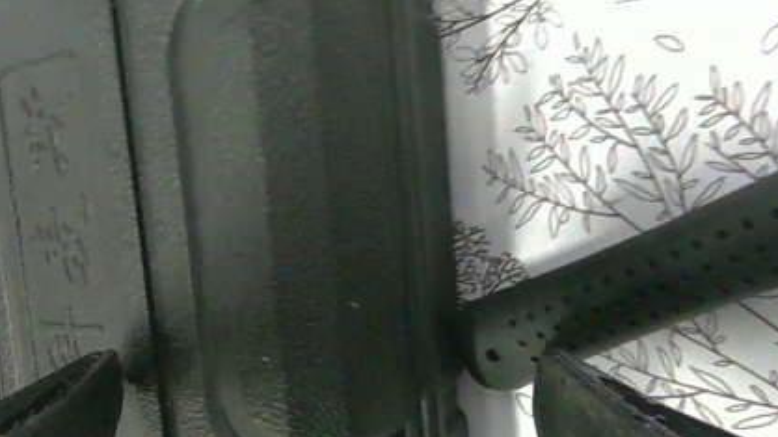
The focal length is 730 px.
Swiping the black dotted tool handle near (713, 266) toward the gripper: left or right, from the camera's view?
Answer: Left.
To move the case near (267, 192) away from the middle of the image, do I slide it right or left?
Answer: Left.
